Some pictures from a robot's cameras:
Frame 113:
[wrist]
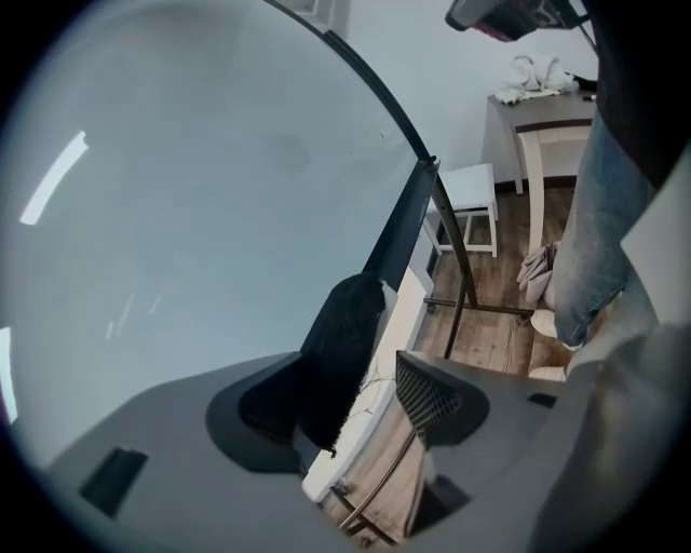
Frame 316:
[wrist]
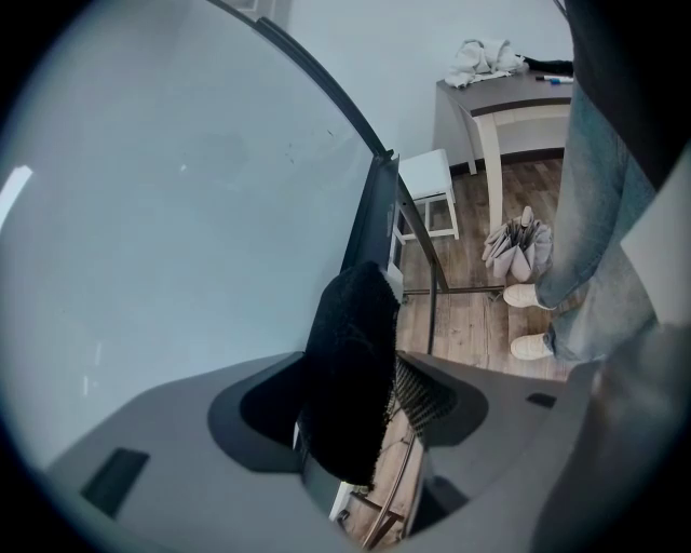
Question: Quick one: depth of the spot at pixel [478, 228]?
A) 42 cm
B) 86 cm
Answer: B) 86 cm

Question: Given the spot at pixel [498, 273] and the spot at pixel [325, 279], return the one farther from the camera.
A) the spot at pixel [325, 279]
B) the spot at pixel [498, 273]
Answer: B) the spot at pixel [498, 273]

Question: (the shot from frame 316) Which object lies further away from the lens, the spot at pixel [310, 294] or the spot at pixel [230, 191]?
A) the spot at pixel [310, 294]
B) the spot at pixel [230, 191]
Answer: A) the spot at pixel [310, 294]

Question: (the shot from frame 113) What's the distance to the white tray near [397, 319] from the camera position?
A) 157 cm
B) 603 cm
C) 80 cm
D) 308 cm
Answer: C) 80 cm

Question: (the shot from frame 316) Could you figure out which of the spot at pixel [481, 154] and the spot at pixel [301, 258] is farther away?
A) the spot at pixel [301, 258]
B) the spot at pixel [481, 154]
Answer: B) the spot at pixel [481, 154]

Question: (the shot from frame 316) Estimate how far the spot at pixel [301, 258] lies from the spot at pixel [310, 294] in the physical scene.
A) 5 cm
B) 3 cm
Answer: B) 3 cm

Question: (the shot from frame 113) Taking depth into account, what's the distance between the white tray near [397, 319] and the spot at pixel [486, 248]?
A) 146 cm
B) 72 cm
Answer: B) 72 cm

